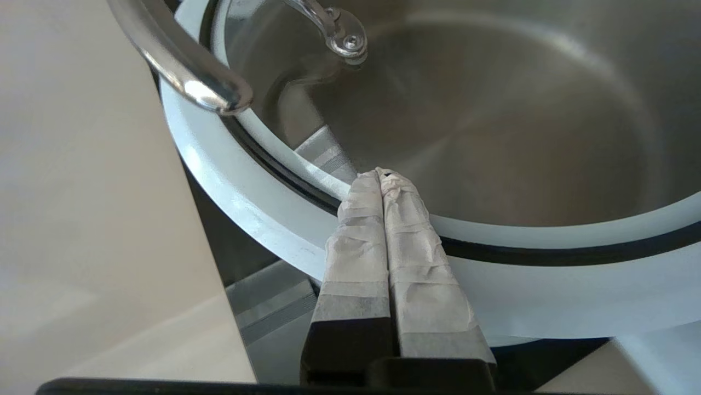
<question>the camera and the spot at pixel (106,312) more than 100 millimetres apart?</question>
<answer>yep</answer>
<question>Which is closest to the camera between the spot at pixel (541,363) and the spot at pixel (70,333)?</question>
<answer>the spot at pixel (541,363)</answer>
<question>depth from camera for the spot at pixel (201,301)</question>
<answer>around 282 millimetres</answer>
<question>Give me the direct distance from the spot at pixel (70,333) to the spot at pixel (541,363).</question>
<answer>around 356 millimetres</answer>
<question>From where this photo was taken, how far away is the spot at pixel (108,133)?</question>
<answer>around 374 millimetres</answer>
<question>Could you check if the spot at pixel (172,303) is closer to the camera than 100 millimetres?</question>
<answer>nope</answer>
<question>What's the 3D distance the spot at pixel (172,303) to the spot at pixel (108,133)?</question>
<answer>around 214 millimetres</answer>
